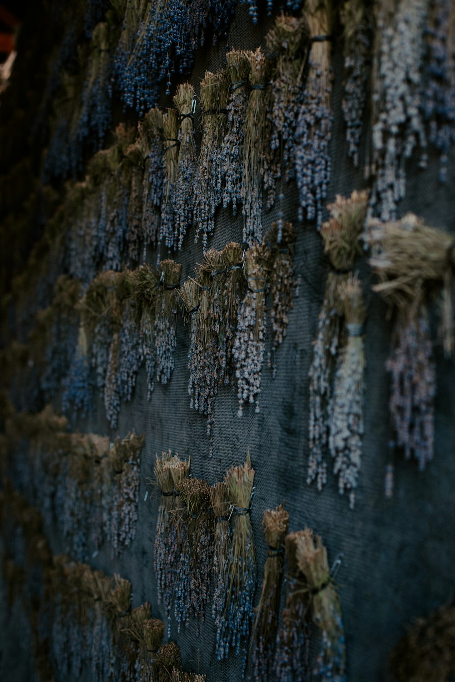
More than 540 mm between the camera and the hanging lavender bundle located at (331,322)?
yes
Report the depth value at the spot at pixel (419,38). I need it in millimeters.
approximately 873 mm
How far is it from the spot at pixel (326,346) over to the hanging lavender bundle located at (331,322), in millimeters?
approximately 29 mm
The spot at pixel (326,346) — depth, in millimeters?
approximately 970 mm
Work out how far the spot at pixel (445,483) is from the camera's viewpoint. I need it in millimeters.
approximately 856 mm
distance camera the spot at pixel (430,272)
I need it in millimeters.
approximately 853 mm
